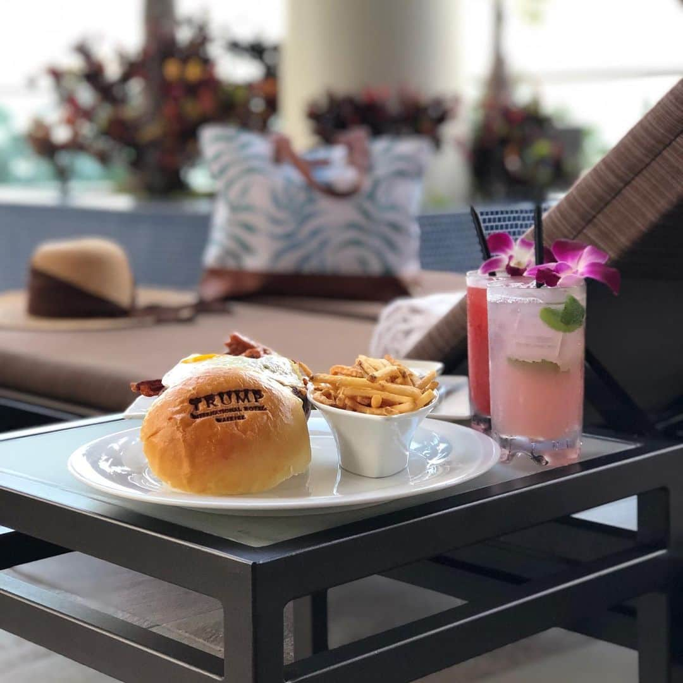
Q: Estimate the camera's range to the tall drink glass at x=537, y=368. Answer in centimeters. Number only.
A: 134.1
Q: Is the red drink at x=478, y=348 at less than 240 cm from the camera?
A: Yes
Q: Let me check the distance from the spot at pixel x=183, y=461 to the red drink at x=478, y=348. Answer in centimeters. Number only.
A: 33.0
